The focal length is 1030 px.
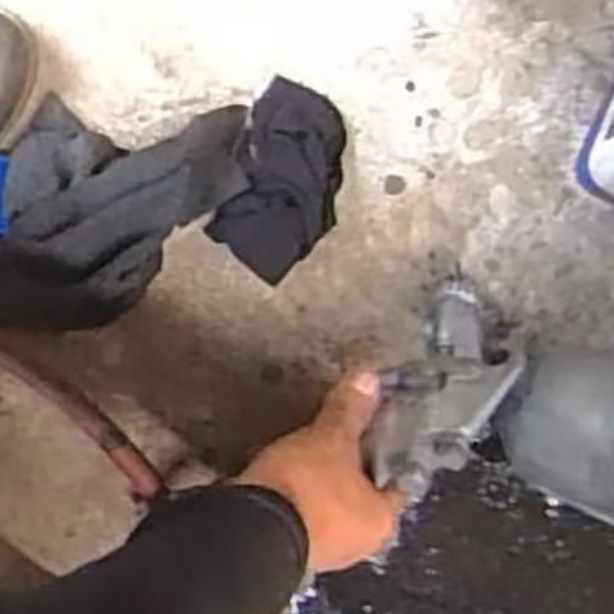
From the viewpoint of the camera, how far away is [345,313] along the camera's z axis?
23.52 inches

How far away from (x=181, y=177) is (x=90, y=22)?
0.118m

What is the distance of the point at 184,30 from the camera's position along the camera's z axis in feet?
1.948

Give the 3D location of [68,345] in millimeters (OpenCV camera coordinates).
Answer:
(-136, 22, 581)

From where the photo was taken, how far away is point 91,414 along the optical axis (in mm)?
574

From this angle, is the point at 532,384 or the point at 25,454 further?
the point at 25,454

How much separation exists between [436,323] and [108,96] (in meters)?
0.228

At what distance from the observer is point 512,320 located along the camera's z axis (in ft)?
1.968

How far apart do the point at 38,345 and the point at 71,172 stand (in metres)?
0.100

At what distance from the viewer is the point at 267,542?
41.7 centimetres

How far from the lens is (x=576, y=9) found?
1.980ft

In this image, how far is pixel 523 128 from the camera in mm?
605

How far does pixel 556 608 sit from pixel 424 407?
15.4 cm

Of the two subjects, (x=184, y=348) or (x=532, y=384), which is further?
(x=184, y=348)

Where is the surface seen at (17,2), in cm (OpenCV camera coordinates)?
(-17.2, -18.0, 58.3)

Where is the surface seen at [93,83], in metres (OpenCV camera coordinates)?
(-0.125, -0.131, 0.586)

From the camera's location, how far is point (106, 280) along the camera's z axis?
54.5 centimetres

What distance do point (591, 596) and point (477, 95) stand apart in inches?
11.17

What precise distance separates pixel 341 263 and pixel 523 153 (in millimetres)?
124

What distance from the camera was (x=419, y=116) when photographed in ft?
1.973
